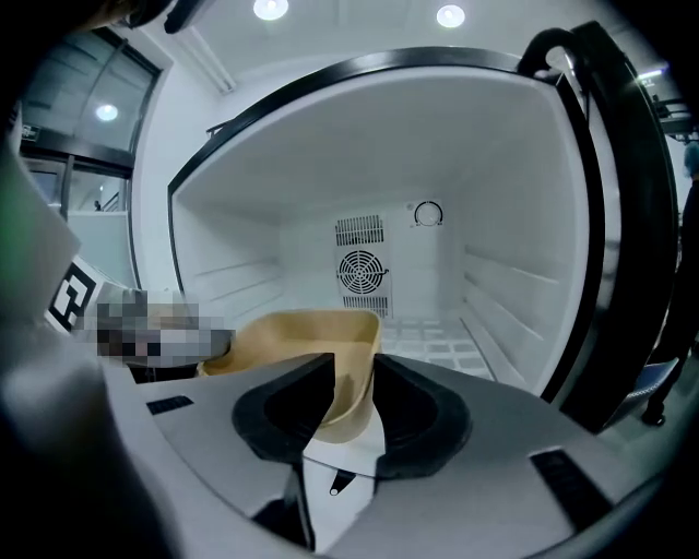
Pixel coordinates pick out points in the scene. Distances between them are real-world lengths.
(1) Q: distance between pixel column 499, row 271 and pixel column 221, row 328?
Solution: Approx. 36.9 cm
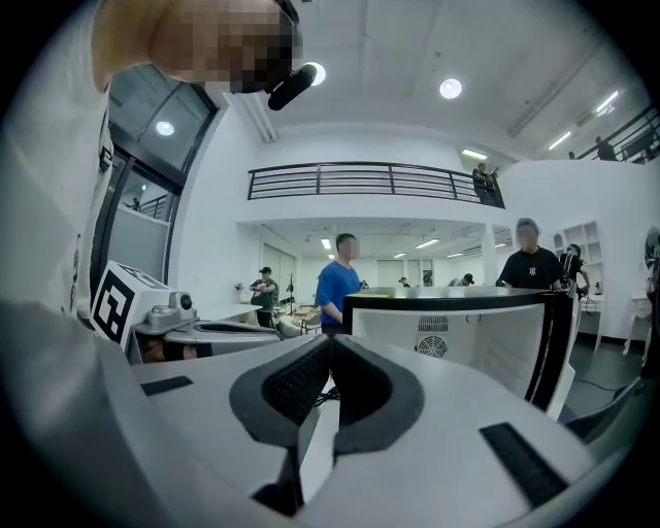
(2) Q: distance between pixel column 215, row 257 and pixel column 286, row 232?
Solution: Approx. 185.8 cm
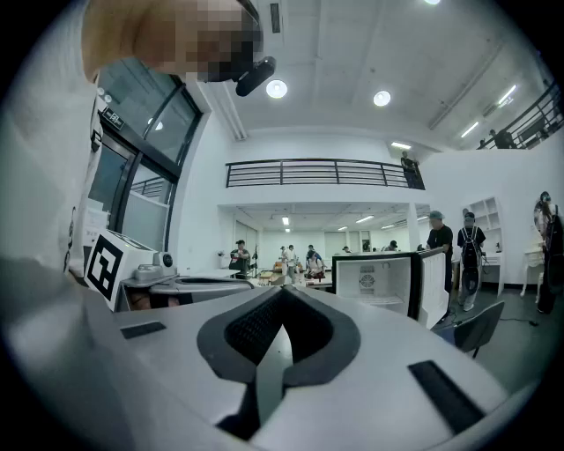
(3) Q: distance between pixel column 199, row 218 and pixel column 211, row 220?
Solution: Approx. 40.7 cm
